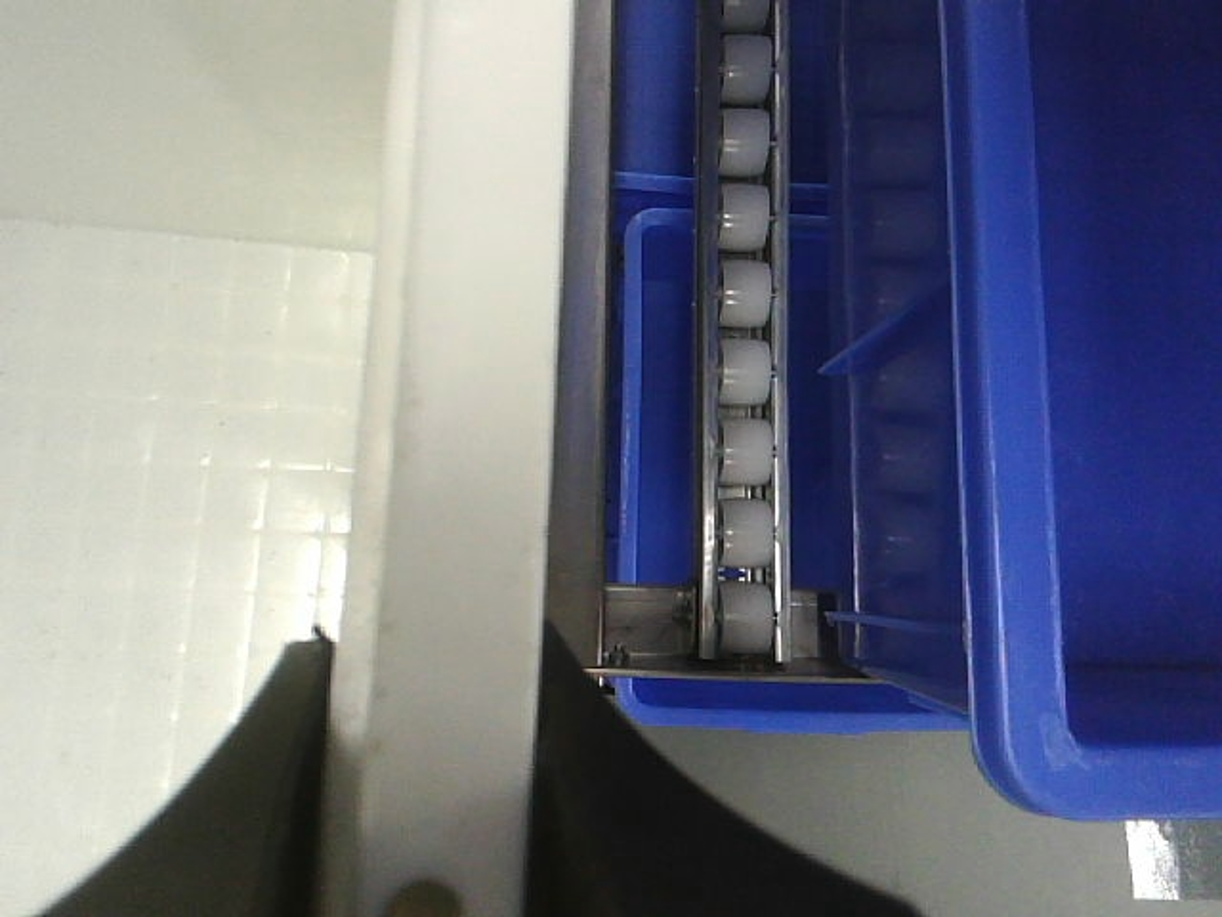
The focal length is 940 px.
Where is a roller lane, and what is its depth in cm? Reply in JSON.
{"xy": [747, 344], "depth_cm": 41.4}
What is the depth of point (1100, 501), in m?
0.402
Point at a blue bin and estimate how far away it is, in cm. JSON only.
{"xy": [1089, 383], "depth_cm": 41.3}
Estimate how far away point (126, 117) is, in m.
0.250
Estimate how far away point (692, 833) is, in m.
0.075
